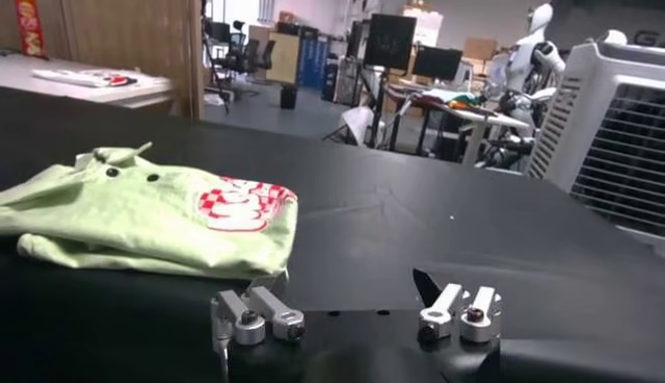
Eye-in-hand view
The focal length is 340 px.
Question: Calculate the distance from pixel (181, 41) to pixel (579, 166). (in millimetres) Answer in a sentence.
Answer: A string stretched from pixel (181, 41) to pixel (579, 166) would measure 1674 millimeters.

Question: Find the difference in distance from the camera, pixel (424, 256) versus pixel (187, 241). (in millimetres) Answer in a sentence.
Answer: Along the optical axis, pixel (424, 256) is offset behind pixel (187, 241) by 103 millimeters.

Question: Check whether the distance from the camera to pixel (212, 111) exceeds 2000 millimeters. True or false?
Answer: true

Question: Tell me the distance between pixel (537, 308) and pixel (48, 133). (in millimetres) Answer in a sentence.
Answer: Pixel (537, 308) and pixel (48, 133) sit about 783 millimeters from each other.

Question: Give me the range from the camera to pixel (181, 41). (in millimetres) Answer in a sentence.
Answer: Pixel (181, 41) sits 1528 millimeters from the camera.

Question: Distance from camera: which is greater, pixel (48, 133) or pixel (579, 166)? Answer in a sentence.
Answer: Checking pixel (48, 133) against pixel (579, 166), the farther from the camera turns out to be pixel (579, 166).

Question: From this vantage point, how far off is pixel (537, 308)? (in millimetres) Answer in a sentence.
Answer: The distance between the camera and pixel (537, 308) comes out to 352 millimeters.

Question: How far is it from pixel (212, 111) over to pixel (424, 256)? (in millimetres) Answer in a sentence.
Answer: The distance from pixel (212, 111) to pixel (424, 256) is 4556 millimeters.

